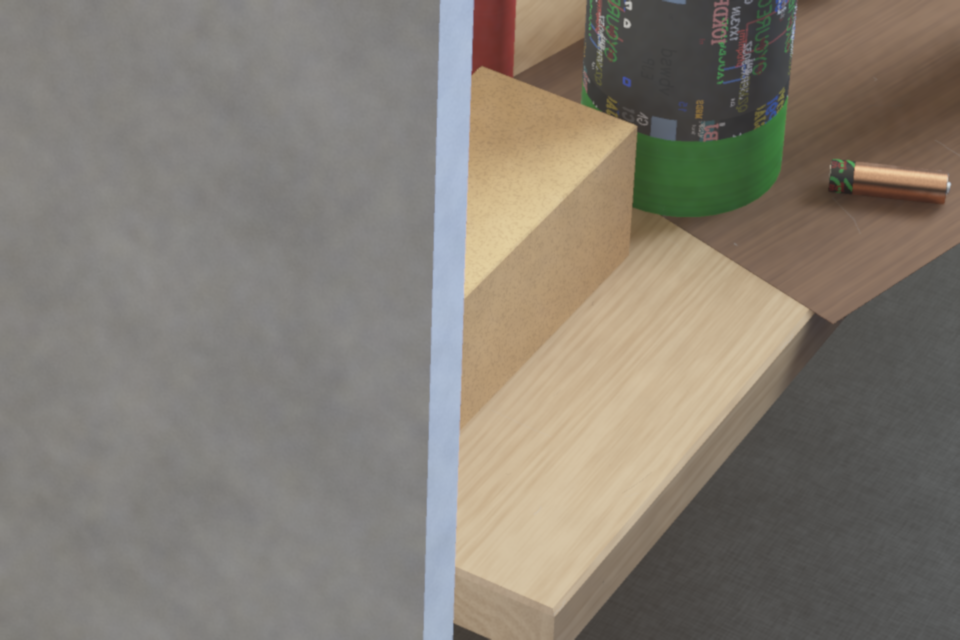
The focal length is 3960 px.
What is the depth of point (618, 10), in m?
1.628
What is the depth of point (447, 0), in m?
1.191
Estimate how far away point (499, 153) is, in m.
1.595
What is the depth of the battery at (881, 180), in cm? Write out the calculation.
True size ≈ 5.1 cm
Endpoints: (830, 175), (949, 188)
Size in pixels = √((949 - 830)² + (188 - 175)²) = 120 px
Depth = focal length × true size / size in pixels = 3960 × 5.1 / 120 = 168.3 cm
